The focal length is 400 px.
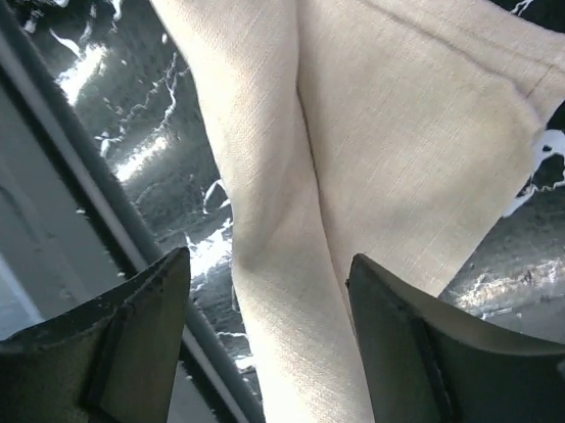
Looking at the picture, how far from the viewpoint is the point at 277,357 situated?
17.0 cm

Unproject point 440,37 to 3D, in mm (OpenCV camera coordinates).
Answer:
(56, -62, 143)

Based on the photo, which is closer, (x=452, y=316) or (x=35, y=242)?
(x=452, y=316)

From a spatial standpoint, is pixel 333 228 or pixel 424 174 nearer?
pixel 424 174

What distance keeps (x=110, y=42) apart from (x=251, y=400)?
226 millimetres

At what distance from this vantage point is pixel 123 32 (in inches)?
7.77

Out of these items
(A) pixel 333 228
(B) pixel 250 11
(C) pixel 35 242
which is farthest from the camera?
(C) pixel 35 242

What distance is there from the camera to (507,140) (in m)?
0.145

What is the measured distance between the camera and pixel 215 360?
0.256m

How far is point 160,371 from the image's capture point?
0.363ft

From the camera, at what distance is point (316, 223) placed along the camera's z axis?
166 millimetres

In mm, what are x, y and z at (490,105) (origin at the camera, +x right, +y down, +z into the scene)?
(74, -38, 143)

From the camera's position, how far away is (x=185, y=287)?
14.1 cm

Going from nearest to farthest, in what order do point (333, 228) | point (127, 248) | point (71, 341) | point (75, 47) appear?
point (71, 341) → point (333, 228) → point (75, 47) → point (127, 248)

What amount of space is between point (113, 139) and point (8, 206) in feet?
0.415

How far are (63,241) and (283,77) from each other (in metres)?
0.210

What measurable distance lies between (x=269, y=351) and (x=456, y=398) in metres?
0.117

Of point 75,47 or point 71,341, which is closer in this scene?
point 71,341

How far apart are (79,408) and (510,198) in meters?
0.152

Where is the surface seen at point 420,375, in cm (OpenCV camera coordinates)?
(2.7, 3.2, 7.8)

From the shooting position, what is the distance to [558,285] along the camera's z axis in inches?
6.13

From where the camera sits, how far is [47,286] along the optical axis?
298 mm

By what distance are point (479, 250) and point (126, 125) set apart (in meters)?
0.186
